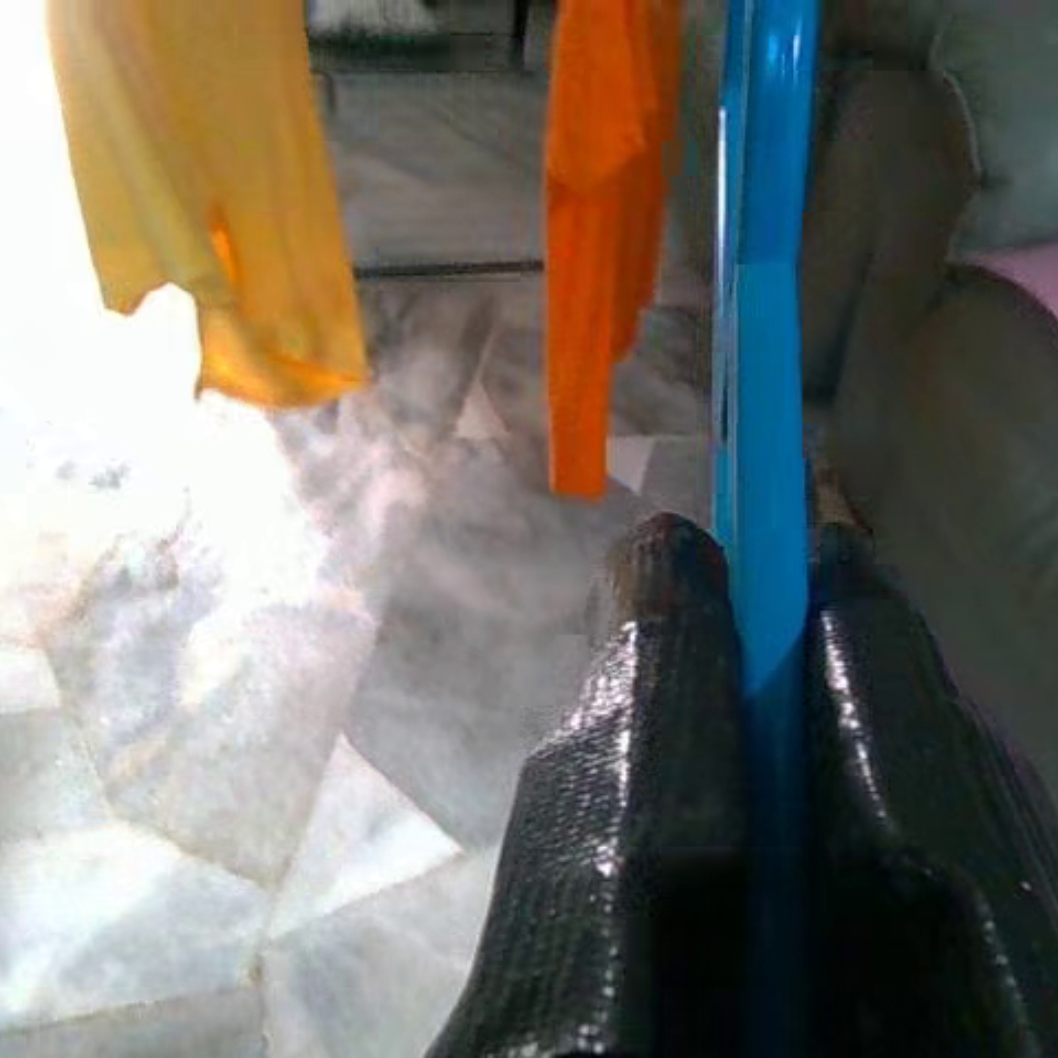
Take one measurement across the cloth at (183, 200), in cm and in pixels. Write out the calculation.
Actual size ≈ 19.7 cm
Edges: (83, 219), (328, 174)
Size in the image = √((328 - 83)² + (219 - 174)²) = 249 px
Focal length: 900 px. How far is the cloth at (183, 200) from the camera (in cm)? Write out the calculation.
Depth = focal length × actual size / size in the image = 900 × 19.7 / 249 = 71.2 cm
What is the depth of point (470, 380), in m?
1.20
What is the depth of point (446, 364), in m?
1.21
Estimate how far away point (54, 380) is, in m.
1.09
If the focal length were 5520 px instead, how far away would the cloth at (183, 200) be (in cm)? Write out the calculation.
Depth = focal length × actual size / size in the image = 5520 × 19.7 / 249 = 436.7 cm
